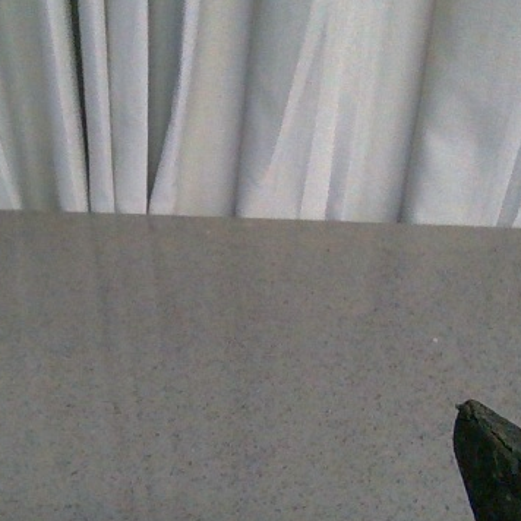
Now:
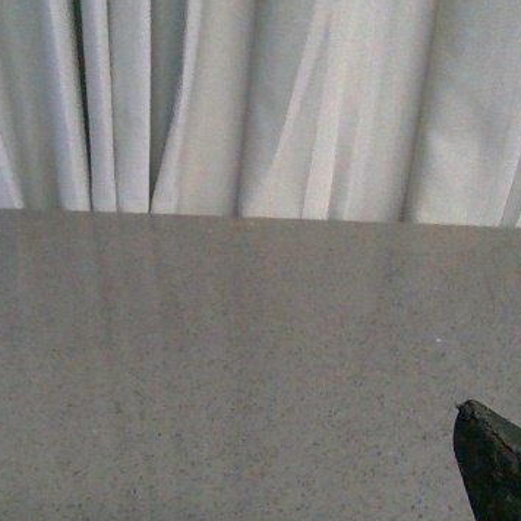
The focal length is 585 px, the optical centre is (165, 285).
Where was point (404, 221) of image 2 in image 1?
[402, 222]
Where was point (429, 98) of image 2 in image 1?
[426, 99]
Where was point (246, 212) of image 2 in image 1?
[244, 213]
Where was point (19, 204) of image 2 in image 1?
[17, 205]
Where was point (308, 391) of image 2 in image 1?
[305, 391]
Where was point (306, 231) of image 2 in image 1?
[304, 232]
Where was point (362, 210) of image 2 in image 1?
[359, 210]
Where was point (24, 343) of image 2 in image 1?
[22, 344]
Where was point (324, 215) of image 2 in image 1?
[321, 216]
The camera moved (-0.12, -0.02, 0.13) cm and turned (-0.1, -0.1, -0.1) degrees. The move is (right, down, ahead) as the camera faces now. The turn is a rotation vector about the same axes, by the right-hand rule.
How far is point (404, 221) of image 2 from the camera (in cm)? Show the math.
Same point in image 1: (402, 222)
Lens distortion: small
Without the rotation = (402, 222) rotated by (0.1, 0.1, 0.1) degrees = (403, 221)
Parallax in x = 403 - 404 = -1 px, too small to triangulate
Estimated depth ≈ 64.7 cm
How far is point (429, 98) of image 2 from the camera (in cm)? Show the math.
Same point in image 1: (426, 99)
Lens distortion: small
Without the rotation = (426, 99) rotated by (0.1, 0.1, 0.1) degrees = (428, 98)
Parallax in x = 428 - 429 = -1 px, too small to triangulate
Estimated depth ≈ 56.3 cm
